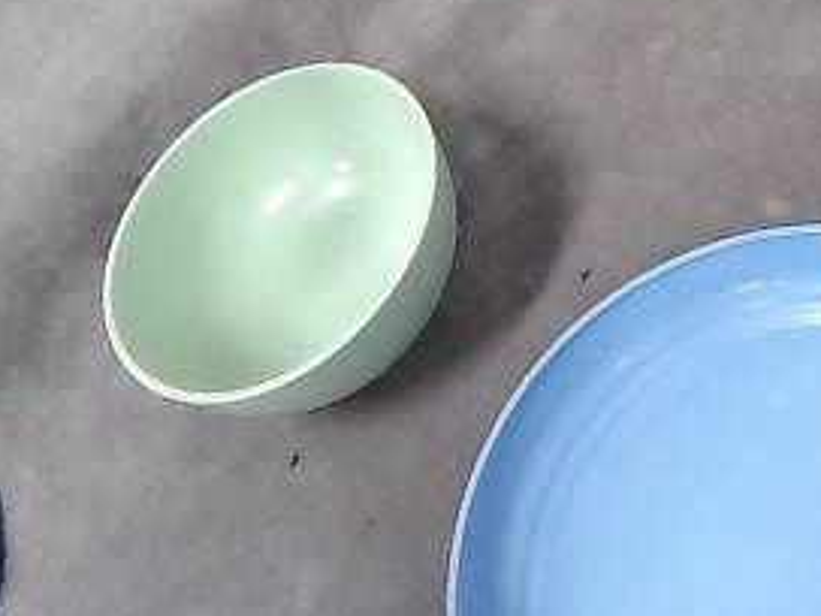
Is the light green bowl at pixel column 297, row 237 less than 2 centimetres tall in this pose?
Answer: nope
